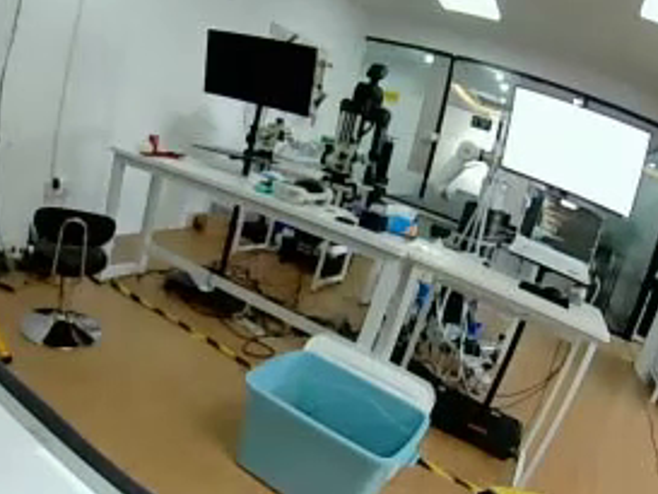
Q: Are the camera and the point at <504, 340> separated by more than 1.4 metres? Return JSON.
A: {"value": true}
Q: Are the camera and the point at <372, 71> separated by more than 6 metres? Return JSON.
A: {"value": false}
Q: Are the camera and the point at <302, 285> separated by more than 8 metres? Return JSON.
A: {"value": false}
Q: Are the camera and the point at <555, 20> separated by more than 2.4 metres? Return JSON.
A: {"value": true}
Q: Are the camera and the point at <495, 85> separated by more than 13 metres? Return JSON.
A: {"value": false}
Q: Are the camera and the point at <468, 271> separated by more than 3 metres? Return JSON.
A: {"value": false}
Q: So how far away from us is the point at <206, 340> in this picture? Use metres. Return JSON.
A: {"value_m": 2.31}
